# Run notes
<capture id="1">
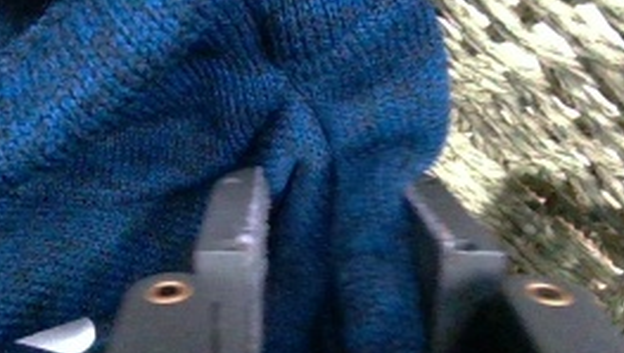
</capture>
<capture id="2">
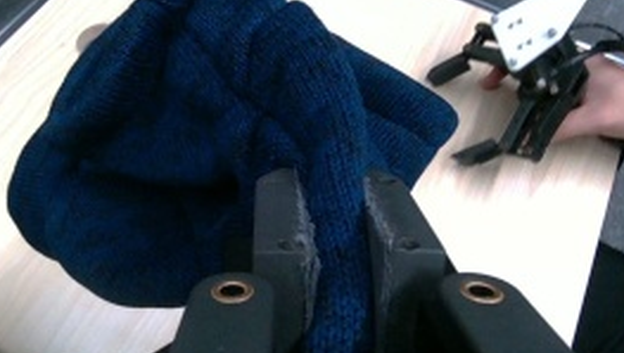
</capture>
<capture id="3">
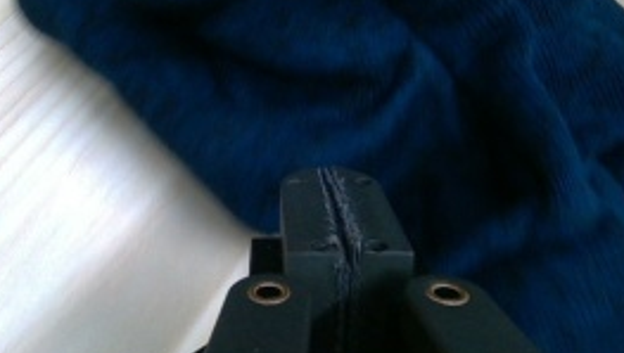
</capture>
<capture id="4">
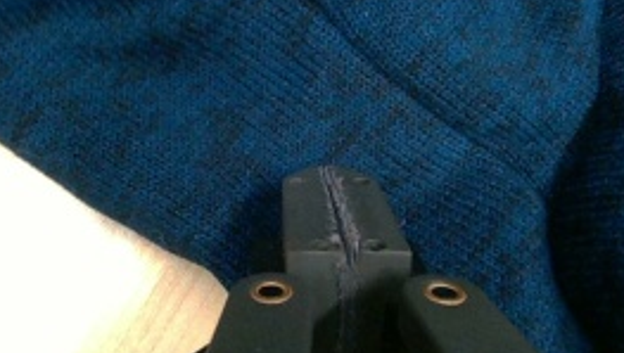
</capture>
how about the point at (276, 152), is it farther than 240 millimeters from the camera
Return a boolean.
false
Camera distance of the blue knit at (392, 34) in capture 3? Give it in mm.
Looks like 183 millimeters.
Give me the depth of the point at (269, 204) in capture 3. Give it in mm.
That's 159 millimeters.
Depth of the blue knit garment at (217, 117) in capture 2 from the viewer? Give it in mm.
Its depth is about 145 millimeters.
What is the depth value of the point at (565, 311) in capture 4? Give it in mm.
Roughly 122 millimeters.
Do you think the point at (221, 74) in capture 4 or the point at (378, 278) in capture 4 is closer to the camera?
The point at (378, 278) in capture 4, I think.
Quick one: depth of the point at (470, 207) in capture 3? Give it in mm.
About 175 millimeters from the camera.
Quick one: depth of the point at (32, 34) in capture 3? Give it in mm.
Around 167 millimeters.
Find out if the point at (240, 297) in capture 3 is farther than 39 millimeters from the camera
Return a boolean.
true
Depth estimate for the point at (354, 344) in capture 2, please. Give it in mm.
It's about 85 millimeters away.
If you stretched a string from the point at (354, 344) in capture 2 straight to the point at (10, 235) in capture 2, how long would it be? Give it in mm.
430 millimeters or so.
